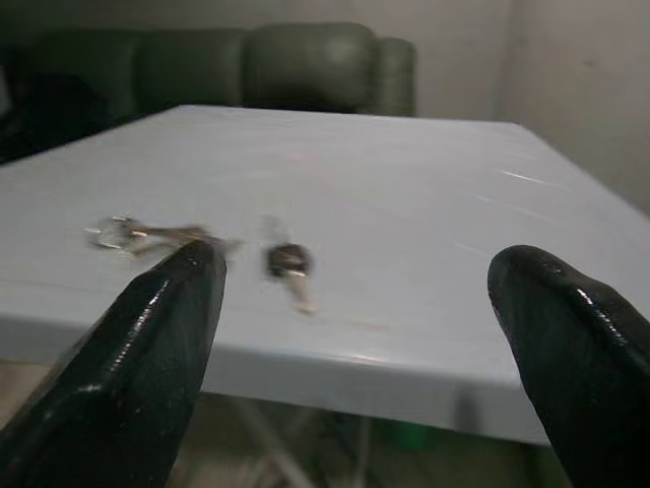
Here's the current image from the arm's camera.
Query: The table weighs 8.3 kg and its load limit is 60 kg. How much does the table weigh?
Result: 8.3 kg
Query: Am I right that point (43,323) is closer to the camera than point (471,238), or not? Return a boolean.
Result: True
Query: Depth reading at point (334,230)? Answer in a sentence.
Result: The camera is separated from point (334,230) by 384 mm.
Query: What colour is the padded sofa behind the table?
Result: The sofa is dark green.
Query: Let me know the depth of the black-headed key @ (288,265). Answer in a sentence.
Result: The picture puts the black-headed key @ (288,265) at a depth of 309 mm.
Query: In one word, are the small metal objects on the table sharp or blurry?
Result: Blurry
Query: Is point (483,210) or point (423,348) the nearer one? Answer in a sentence.
Result: Of point (483,210) and point (423,348), nearest the camera position is point (423,348).
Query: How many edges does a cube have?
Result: Twelve edges
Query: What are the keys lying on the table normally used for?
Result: They are normally used for opening and closing locks.
